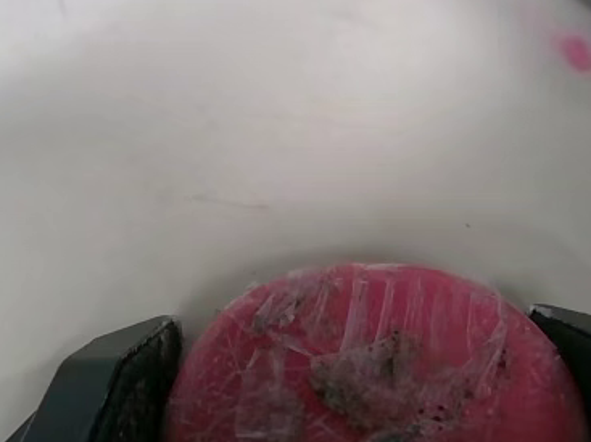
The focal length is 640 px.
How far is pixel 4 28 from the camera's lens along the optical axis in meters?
0.132

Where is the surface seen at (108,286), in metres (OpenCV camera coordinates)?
(-0.031, 0.011, 0.105)

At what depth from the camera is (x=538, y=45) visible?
0.415 feet

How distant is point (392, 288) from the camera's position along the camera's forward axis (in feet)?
0.282

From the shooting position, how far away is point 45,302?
0.338 ft

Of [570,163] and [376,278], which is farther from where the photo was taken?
[570,163]

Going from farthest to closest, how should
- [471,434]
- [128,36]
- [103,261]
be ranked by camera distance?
[128,36] > [103,261] > [471,434]

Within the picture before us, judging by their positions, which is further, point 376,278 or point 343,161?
point 343,161

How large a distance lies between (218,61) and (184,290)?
0.159ft

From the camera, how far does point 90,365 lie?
7.6 centimetres

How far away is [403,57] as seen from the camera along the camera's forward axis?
12.7 cm

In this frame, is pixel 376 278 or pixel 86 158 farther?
pixel 86 158

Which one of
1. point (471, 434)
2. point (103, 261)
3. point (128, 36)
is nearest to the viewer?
point (471, 434)

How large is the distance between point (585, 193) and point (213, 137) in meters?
0.068

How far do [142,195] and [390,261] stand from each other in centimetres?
4.5

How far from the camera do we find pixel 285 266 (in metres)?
0.106

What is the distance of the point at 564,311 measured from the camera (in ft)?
0.313

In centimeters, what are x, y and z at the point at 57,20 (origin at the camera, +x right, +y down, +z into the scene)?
(-4.9, -4.1, 13.3)

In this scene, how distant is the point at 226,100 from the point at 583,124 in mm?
67

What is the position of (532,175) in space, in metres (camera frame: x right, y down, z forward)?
(0.043, -0.008, 0.114)

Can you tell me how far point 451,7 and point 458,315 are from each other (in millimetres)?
74

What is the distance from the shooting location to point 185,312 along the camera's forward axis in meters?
0.102
